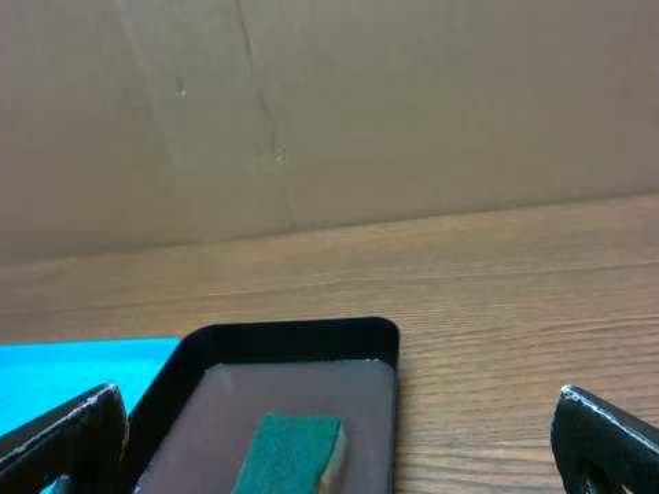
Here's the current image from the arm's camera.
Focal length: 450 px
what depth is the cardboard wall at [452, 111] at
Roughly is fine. I'd say 0.55 meters.
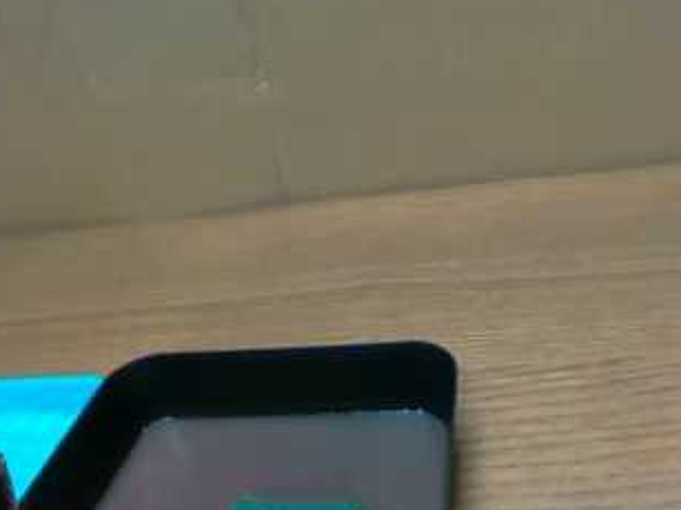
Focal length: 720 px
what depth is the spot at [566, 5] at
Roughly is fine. I'd say 0.53 meters.
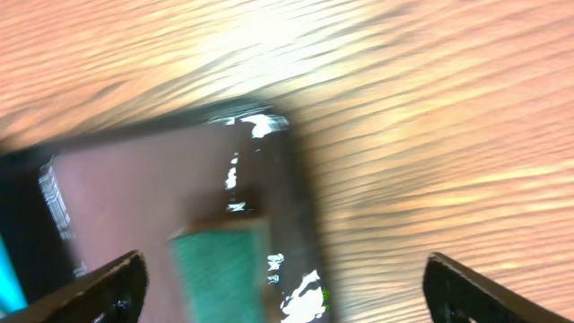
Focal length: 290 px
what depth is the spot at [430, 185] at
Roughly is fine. I'd say 0.20 meters.
